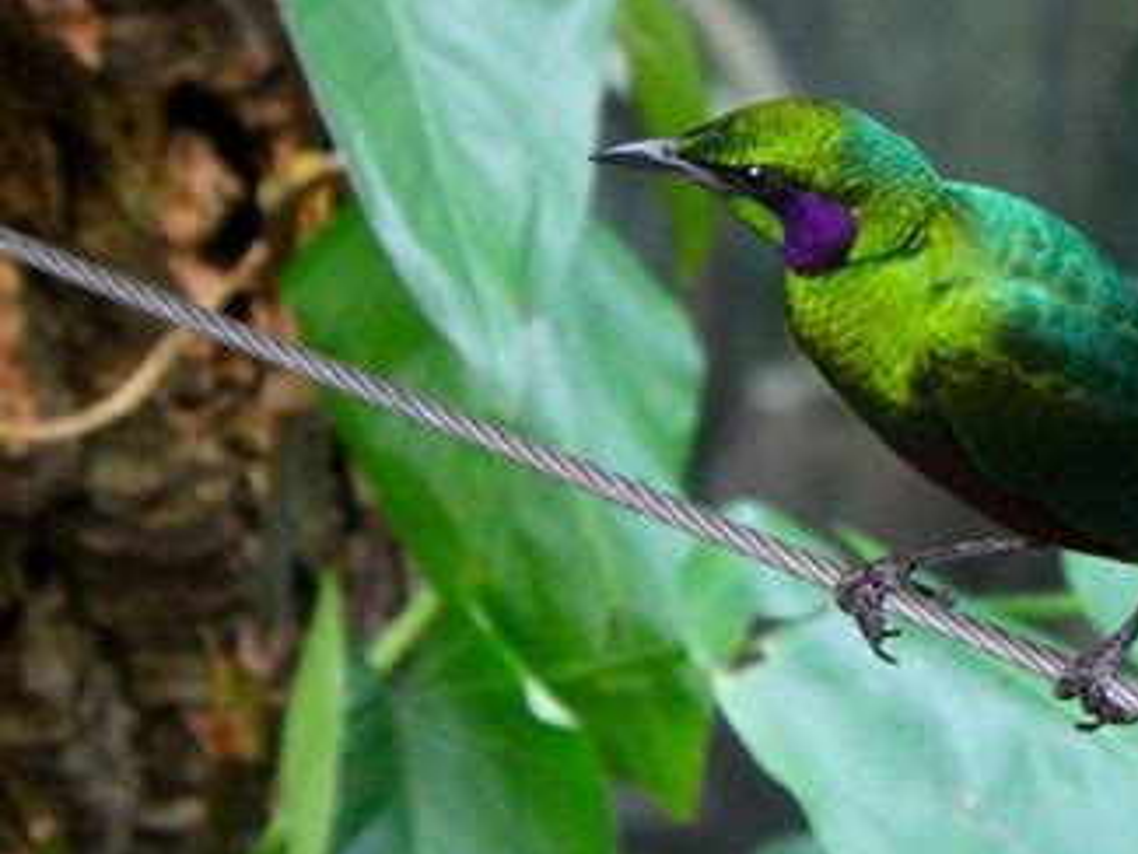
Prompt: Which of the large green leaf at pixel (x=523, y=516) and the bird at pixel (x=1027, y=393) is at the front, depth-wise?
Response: bird

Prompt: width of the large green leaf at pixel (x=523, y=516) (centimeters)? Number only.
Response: 7.3

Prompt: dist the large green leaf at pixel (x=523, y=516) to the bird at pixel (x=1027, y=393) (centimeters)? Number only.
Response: 30.1

